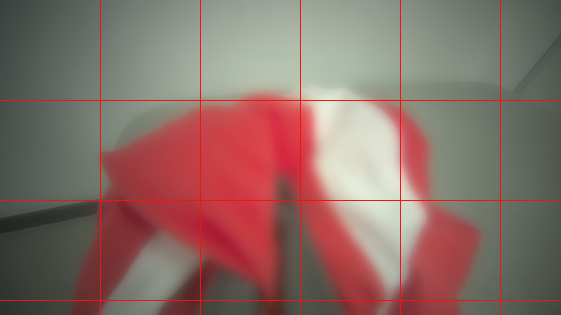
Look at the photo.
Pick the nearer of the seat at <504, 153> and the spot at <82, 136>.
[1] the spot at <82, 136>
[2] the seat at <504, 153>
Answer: [2]
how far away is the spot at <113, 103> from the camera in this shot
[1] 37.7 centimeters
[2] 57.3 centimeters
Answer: [1]
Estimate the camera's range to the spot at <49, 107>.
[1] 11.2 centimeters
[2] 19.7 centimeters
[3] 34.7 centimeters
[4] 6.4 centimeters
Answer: [3]
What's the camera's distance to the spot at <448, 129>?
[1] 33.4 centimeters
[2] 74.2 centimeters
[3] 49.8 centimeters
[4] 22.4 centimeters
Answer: [1]
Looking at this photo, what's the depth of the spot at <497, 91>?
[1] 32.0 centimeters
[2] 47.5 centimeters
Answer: [2]
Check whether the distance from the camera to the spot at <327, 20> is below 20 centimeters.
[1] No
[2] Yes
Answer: [1]
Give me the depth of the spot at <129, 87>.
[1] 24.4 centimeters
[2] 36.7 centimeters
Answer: [2]
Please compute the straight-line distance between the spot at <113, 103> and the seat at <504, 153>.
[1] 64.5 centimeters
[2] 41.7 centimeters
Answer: [1]
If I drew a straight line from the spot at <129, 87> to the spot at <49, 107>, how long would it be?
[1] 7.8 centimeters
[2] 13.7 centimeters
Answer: [2]
